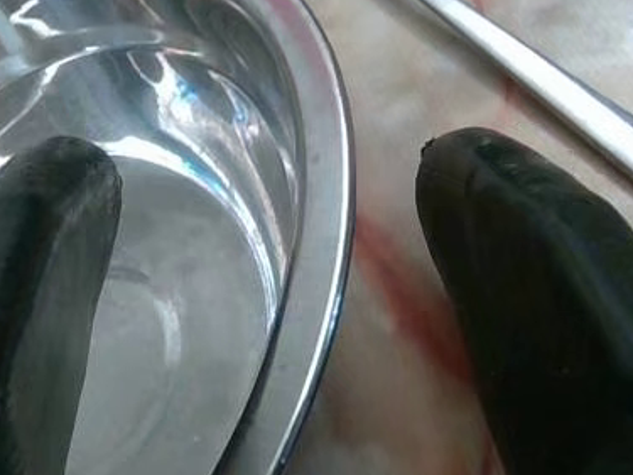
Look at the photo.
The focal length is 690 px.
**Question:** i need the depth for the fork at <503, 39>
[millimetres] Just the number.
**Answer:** 129

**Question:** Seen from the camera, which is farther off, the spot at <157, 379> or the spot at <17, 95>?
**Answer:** spot at <17, 95>

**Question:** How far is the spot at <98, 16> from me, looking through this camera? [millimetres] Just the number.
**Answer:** 139

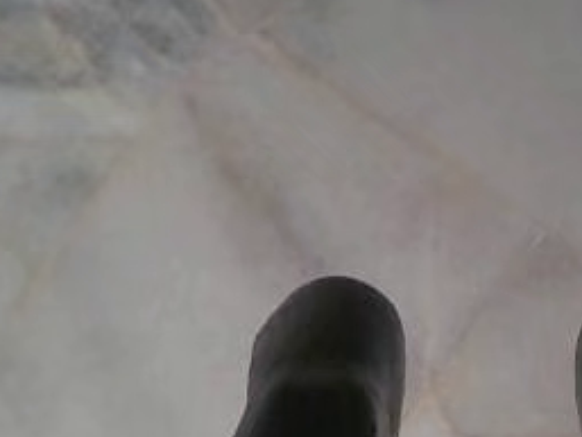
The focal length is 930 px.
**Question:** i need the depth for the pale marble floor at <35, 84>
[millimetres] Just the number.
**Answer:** 751

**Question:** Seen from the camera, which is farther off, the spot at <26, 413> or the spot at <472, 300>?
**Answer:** spot at <26, 413>

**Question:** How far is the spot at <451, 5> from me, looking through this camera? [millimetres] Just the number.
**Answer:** 651

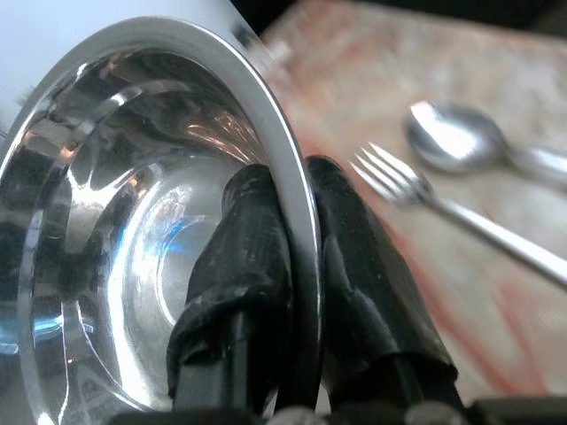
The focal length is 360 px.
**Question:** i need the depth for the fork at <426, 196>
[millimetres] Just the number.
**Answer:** 198

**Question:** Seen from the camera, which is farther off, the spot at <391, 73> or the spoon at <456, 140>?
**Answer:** spot at <391, 73>

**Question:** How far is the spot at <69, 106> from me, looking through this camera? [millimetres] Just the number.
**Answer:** 130

